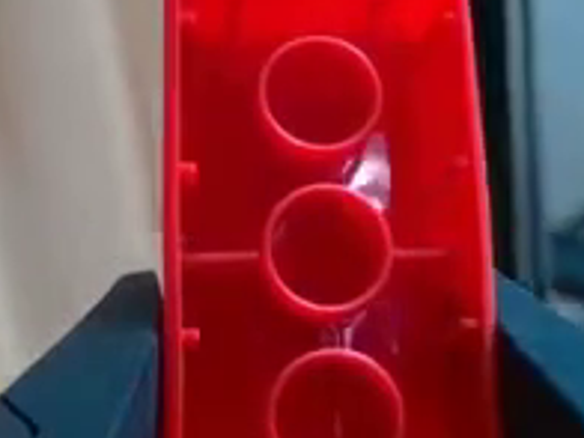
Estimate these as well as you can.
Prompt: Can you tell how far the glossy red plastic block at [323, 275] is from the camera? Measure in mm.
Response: 94

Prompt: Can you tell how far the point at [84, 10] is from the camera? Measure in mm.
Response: 231

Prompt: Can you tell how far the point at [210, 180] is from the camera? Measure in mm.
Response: 97

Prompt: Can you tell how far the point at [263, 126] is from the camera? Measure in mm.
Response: 95

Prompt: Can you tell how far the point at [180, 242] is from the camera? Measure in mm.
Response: 94

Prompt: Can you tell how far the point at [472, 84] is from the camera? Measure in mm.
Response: 98

